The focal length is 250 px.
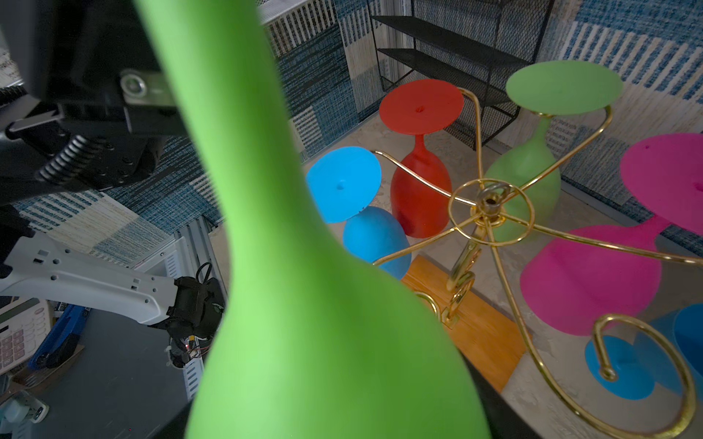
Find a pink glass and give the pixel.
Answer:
(586, 281)

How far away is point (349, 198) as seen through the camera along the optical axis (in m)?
0.207

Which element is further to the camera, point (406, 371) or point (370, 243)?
point (370, 243)

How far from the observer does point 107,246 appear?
2.093 feet

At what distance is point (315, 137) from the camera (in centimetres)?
79.5

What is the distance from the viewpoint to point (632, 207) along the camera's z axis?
46.8cm

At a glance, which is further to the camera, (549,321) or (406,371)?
(549,321)

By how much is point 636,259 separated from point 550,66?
16.3 centimetres

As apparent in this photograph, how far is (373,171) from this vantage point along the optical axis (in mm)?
210

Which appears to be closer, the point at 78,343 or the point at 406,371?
the point at 406,371

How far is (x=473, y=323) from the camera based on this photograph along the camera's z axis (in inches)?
16.27

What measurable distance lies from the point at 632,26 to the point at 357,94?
58.5 cm

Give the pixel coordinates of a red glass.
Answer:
(418, 159)

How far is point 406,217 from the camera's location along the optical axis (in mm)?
328

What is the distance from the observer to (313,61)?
0.654 meters

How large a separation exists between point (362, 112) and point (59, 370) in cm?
100.3

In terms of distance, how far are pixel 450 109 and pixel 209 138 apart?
0.223m

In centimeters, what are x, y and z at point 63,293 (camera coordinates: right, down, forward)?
(-37.6, 9.6, 32.7)

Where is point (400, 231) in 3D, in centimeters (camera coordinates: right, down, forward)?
(6.4, 1.7, 30.0)
